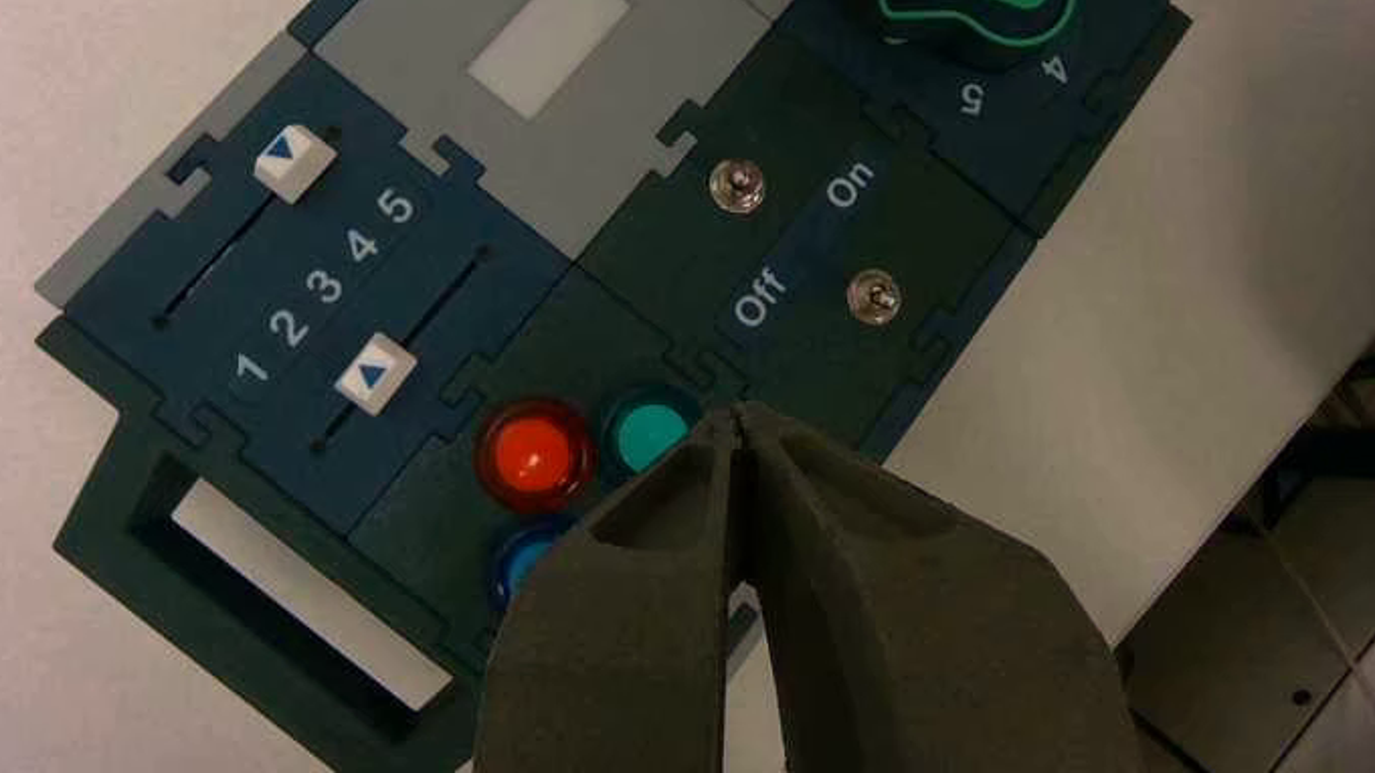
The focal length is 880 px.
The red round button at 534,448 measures 0.032m across.
